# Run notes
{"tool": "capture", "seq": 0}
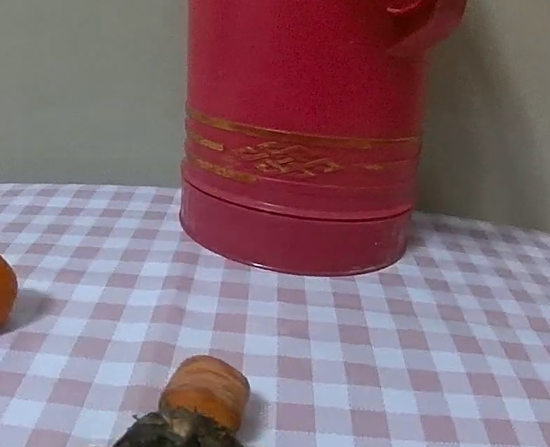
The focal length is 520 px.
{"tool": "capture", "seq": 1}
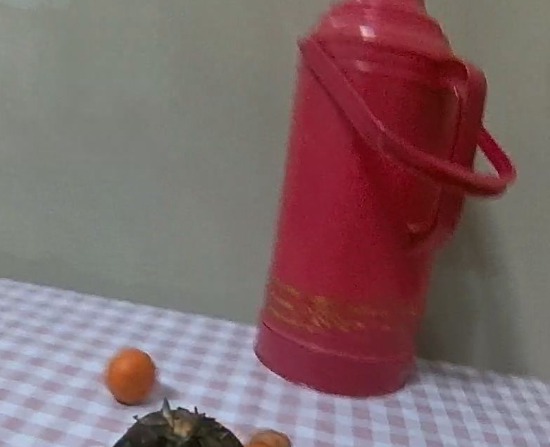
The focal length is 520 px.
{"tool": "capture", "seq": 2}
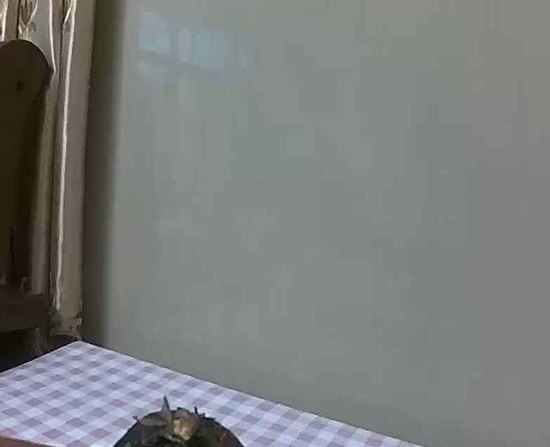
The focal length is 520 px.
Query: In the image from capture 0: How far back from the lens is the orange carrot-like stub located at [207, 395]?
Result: 16 cm
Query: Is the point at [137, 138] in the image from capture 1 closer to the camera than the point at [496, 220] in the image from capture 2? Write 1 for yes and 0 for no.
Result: 0
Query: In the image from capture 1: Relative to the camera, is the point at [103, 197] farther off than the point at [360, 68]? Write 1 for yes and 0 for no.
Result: 1
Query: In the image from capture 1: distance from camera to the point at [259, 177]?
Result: 56 cm
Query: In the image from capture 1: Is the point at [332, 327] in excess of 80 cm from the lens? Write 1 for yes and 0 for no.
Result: 0
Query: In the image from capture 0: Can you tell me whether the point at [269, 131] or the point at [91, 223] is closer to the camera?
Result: the point at [269, 131]
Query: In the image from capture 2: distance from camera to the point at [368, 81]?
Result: 52 cm
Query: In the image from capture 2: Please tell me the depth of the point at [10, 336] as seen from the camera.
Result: 57 cm
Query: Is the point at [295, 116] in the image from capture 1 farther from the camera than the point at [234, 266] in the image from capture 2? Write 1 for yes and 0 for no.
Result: 0
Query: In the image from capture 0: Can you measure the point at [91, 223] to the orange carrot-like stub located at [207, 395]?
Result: 20 cm
